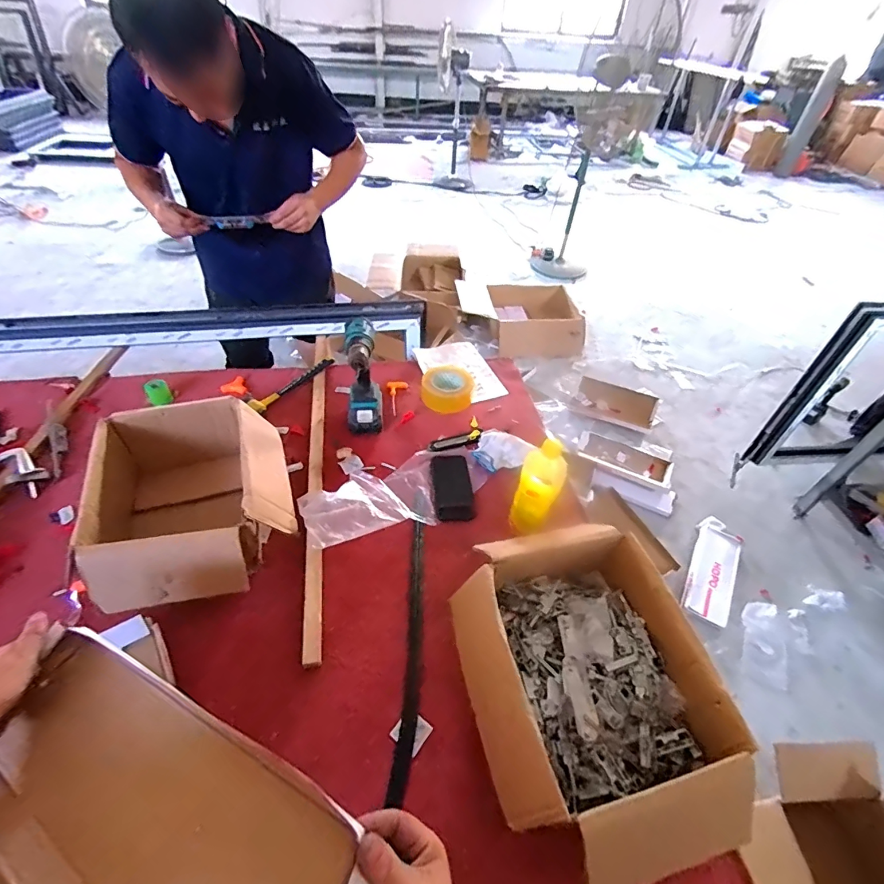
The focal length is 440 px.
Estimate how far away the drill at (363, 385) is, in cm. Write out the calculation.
Endpoints: (359, 317), (366, 434)
Actual size ≈ 25.0 cm
Apparent size = √((366 − 359)² + (434 − 317)²) = 117 px
Distance from the camera = focal length × actual size ÷ apparent size = 440 × 25.0 ÷ 117 = 94.0 cm
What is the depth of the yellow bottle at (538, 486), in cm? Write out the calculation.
Endpoints: (555, 438), (523, 534)
Actual size ≈ 18.0 cm
Apparent size = √((555 − 523)² + (534 − 438)²) = 101 px
Distance from the camera = focal length × actual size ÷ apparent size = 440 × 18.0 ÷ 101 = 78.4 cm
